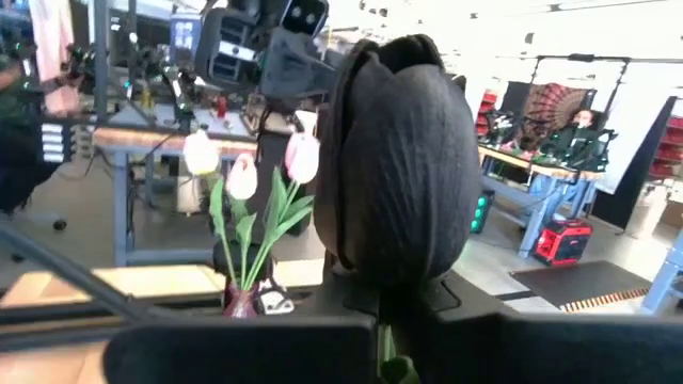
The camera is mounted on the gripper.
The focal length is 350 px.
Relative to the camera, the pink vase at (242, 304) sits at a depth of 54.0 cm.
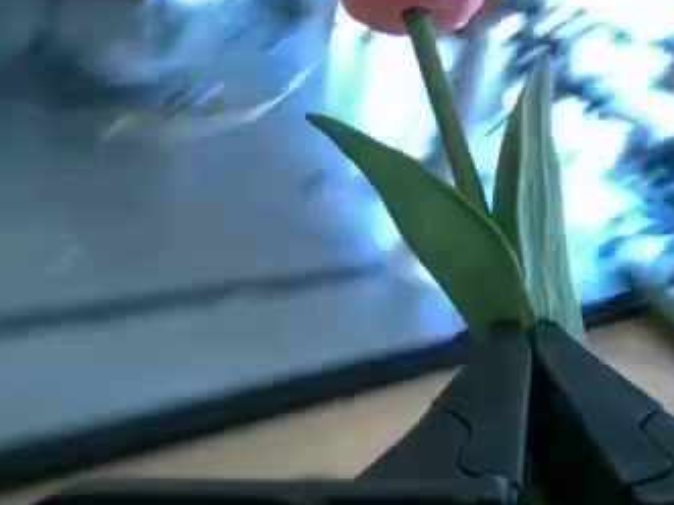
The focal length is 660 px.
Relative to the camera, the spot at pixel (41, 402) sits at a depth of 164.0 cm.
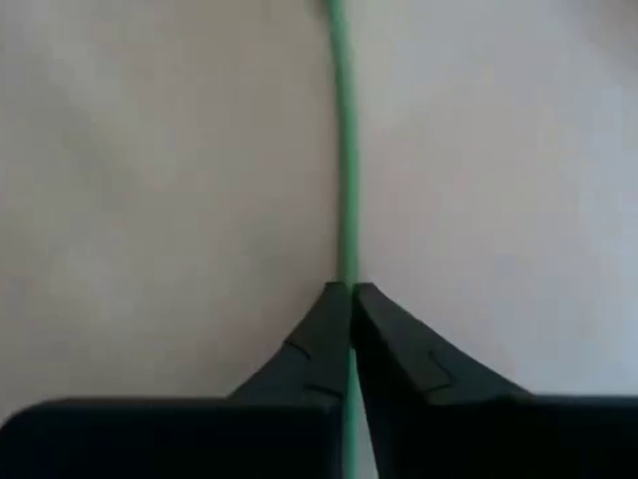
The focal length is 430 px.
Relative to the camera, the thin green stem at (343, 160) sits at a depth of 10.9 cm.
